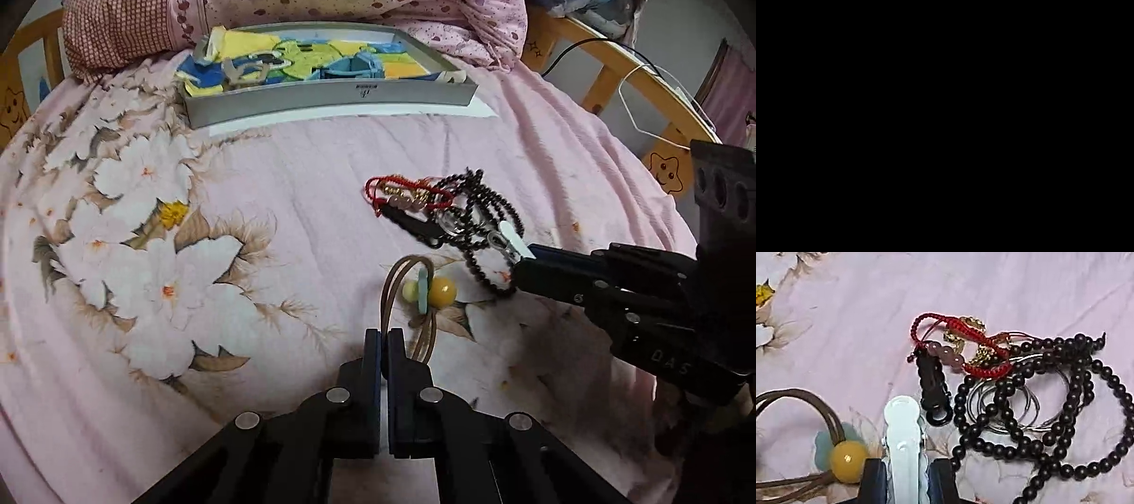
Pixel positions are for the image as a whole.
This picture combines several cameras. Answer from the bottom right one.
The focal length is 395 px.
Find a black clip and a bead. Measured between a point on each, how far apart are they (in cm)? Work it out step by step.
Black clip: at (935, 386), depth ≈ 19.6 cm
Bead: at (848, 461), depth ≈ 16.1 cm
Difference across the image ≈ 4.9 cm
Depth difference = 19.6 − 16.1 = 3.5 cm
Total distance = √(difference across the image² + depth difference²) = √(4.9² + 3.5²) = 6.0 cm
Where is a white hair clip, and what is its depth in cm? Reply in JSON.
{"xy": [906, 476], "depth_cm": 12.0}
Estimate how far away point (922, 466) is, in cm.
12.4
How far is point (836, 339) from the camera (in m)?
0.235
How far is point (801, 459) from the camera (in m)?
0.183
